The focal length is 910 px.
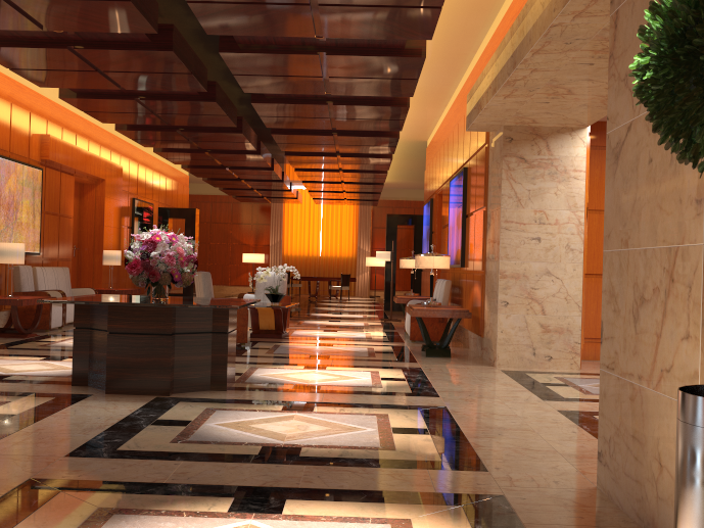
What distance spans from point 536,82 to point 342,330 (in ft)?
27.1

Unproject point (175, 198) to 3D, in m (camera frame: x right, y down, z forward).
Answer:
(-5.16, -1.91, 26.31)

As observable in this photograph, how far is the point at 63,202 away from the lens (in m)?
16.3

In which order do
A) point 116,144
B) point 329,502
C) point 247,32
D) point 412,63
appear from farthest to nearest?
point 116,144 → point 412,63 → point 247,32 → point 329,502

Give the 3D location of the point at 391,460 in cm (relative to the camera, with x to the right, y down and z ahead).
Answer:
(22, 110, 508)

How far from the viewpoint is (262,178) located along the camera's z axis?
22878mm

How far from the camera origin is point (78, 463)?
186 inches

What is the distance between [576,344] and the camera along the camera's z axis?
33.6 feet

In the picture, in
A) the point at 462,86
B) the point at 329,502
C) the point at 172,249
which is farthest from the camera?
the point at 462,86

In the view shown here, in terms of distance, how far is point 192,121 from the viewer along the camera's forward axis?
14.0 m

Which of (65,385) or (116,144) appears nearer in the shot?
(65,385)

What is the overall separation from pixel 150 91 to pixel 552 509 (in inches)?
373

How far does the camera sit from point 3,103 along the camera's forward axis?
13437 millimetres

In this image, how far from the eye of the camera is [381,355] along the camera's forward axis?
439 inches

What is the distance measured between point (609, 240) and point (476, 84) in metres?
5.69

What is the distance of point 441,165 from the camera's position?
17.2m

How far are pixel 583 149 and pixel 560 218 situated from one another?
81 centimetres

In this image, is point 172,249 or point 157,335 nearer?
point 157,335

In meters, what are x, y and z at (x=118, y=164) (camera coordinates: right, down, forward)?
(-5.04, -2.13, 19.40)

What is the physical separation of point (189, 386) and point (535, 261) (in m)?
4.52

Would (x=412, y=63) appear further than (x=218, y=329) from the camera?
Yes

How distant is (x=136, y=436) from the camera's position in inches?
217

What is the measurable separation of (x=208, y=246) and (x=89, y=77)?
79.4 ft
